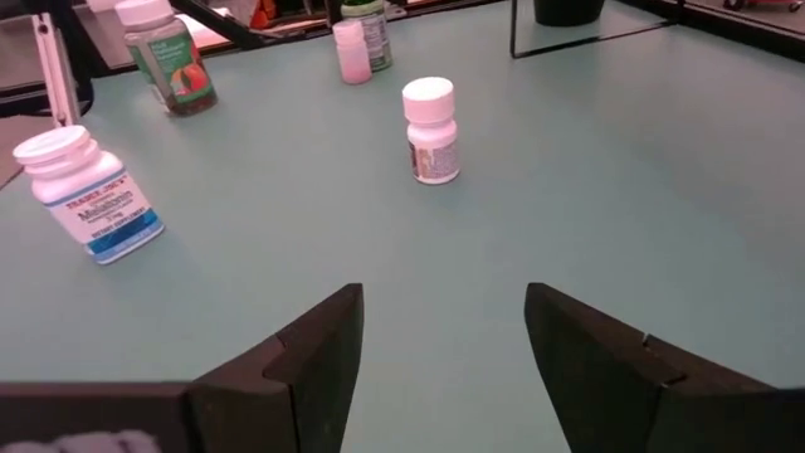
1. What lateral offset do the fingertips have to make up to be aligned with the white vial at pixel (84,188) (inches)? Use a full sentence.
The off-center distance of the white vial at pixel (84,188) from the gripper centerline is 8.3 inches left.
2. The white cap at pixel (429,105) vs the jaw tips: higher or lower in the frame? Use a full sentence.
The white cap at pixel (429,105) is higher in the frame.
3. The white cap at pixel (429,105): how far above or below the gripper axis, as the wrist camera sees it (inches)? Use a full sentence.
From the hand camera's perspective, the white cap at pixel (429,105) is offset from the gripper centerline by 1.5 inches up.
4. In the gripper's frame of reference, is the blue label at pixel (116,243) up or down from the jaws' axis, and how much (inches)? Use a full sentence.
The up/down offset of the blue label at pixel (116,243) from the tool axis, in the gripper's frame, is 2.0 inches down.
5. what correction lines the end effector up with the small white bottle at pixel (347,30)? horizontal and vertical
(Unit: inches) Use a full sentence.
For the TCP to aim directly at the small white bottle at pixel (347,30), the required in-plane correction is 2.8 inches left and 4.0 inches up.
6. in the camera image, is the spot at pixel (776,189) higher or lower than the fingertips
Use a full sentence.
The spot at pixel (776,189) is higher in the camera image.
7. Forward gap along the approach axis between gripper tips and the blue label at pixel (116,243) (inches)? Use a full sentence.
Ignoring sideways offset, the blue label at pixel (116,243) is ahead of the fingertips along the tool axis by 6.3 inches.
